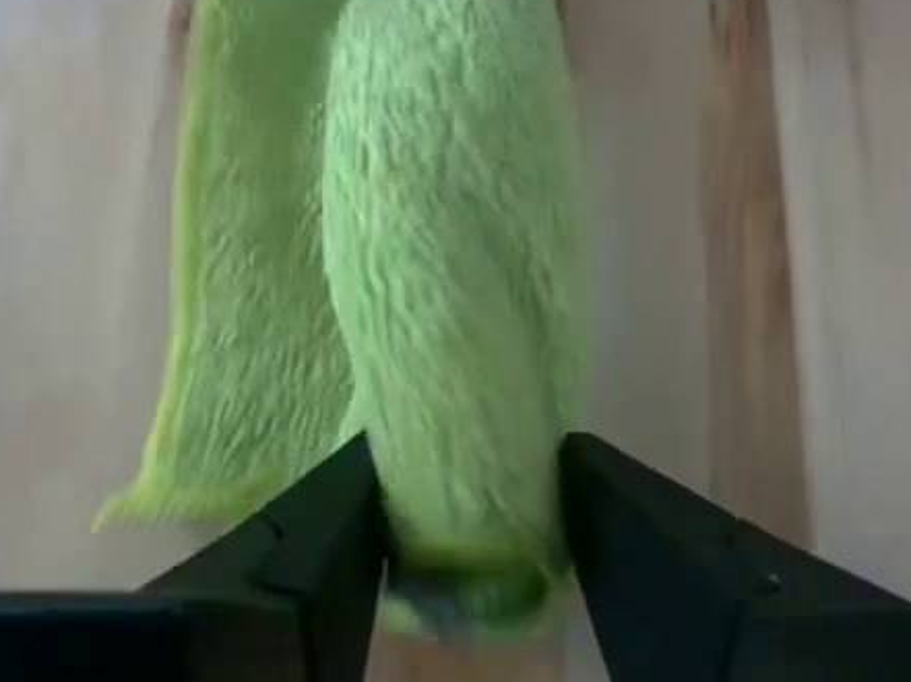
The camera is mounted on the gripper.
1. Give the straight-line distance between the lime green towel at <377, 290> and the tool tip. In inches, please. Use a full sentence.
The lime green towel at <377, 290> is located 1.4in from the end effector's fingertips.
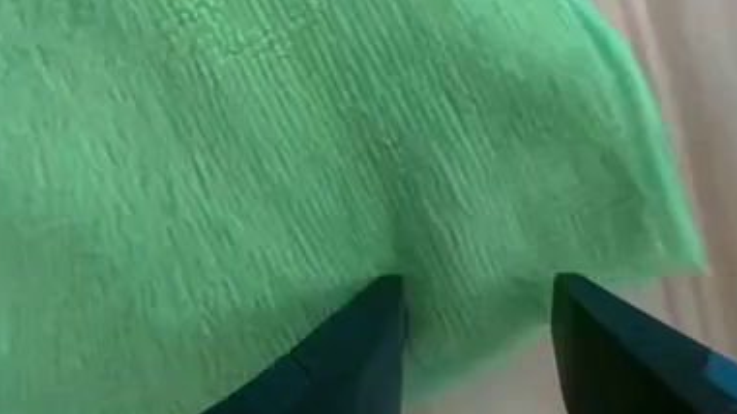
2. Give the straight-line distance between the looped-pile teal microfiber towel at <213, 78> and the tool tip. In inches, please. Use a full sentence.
The looped-pile teal microfiber towel at <213, 78> is located 2.3in from the end effector's fingertips.
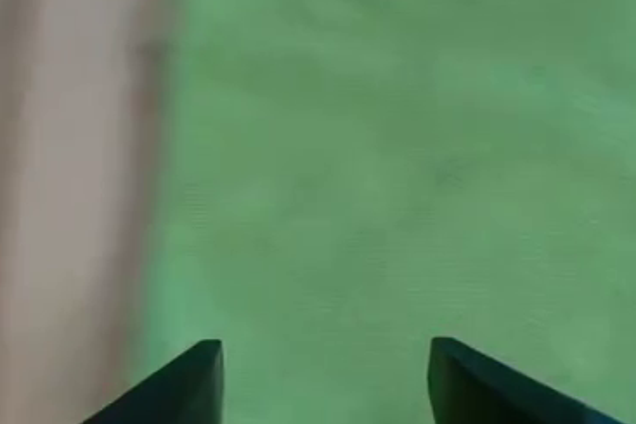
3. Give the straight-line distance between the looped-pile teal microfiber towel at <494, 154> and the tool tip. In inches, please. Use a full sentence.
The looped-pile teal microfiber towel at <494, 154> is located 4.2in from the end effector's fingertips.
